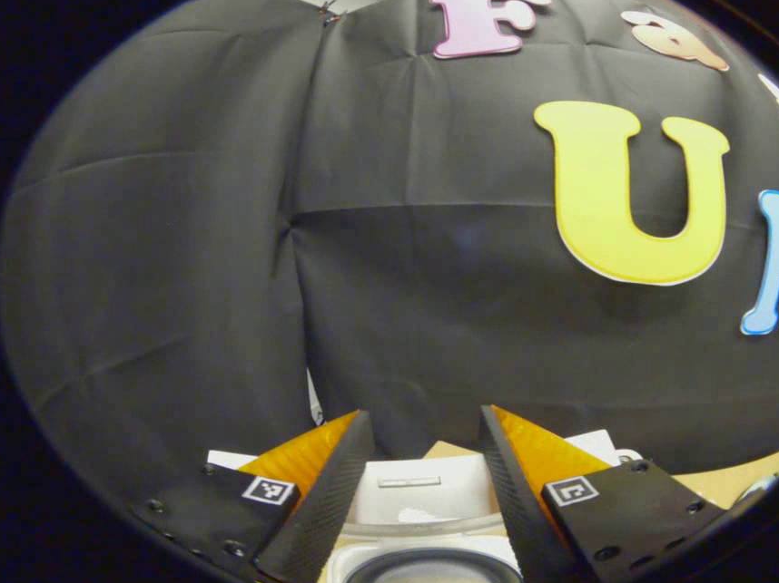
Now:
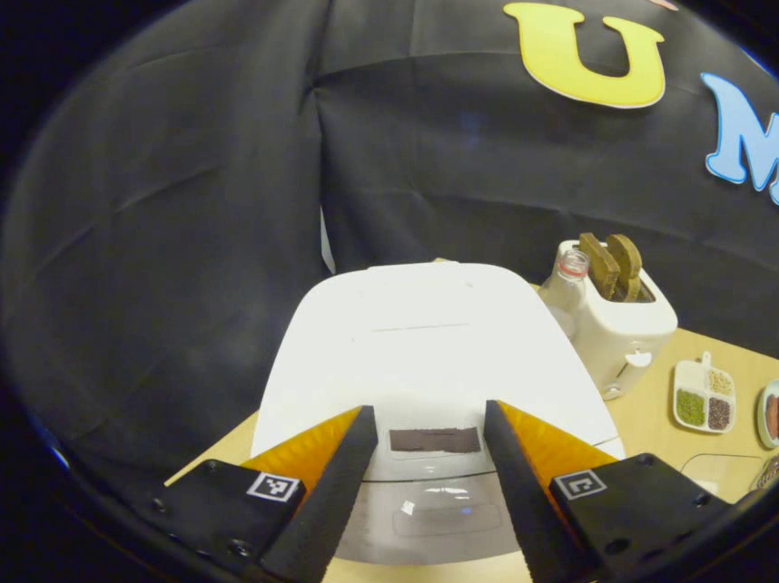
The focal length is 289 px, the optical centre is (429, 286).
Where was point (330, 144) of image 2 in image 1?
[315, 311]
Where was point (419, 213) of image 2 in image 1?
[421, 404]
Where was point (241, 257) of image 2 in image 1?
[229, 435]
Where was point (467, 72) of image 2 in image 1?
[479, 240]
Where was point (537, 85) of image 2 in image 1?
[572, 262]
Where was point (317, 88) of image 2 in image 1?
[295, 229]
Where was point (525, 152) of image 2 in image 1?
[546, 348]
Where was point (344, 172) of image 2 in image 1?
[333, 346]
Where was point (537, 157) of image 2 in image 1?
[559, 353]
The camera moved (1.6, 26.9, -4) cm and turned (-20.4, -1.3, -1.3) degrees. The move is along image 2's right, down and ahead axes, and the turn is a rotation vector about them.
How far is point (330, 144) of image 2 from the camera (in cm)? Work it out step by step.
Same point in image 1: (315, 311)
Lens distortion: too large to triangulate
Depth ≈ 66.4 cm
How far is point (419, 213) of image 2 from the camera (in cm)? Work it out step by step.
Same point in image 1: (421, 404)
Lens distortion: too large to triangulate
Depth ≈ 67.8 cm
